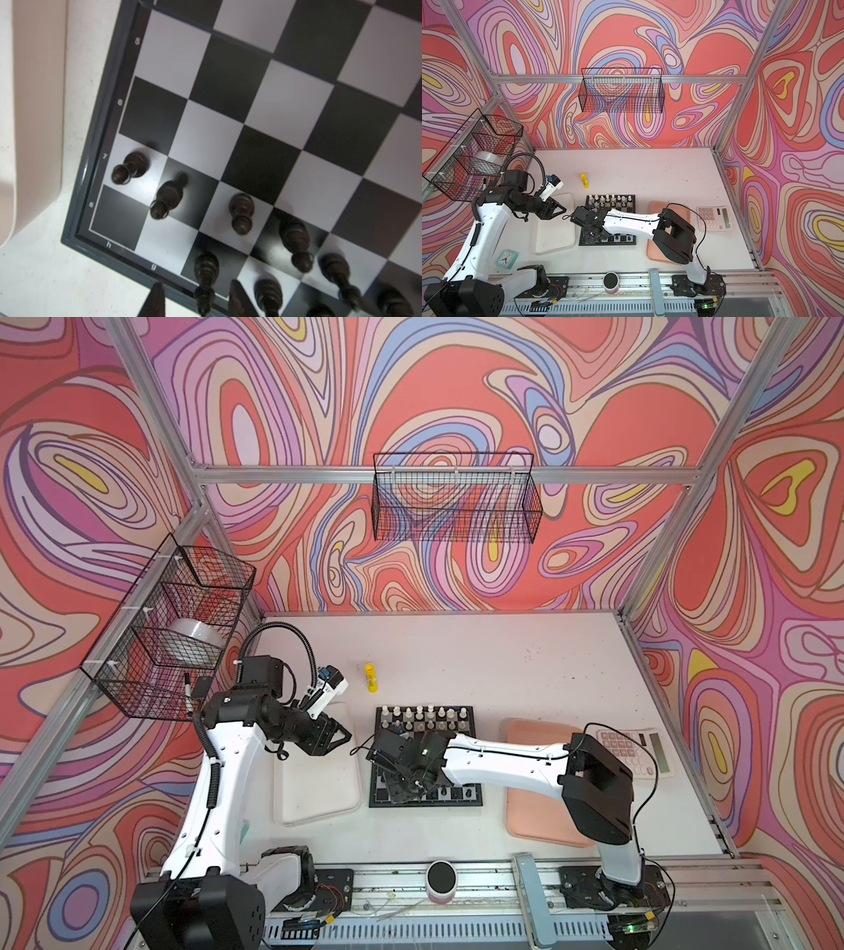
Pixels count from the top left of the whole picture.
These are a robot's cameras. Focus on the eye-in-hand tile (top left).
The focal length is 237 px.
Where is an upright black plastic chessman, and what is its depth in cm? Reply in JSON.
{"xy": [206, 266], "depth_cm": 11.8}
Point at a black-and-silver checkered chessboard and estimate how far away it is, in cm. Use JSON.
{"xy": [306, 95], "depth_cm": 10.0}
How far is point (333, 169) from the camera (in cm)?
10.3
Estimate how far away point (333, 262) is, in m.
0.106
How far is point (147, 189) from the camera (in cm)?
12.1
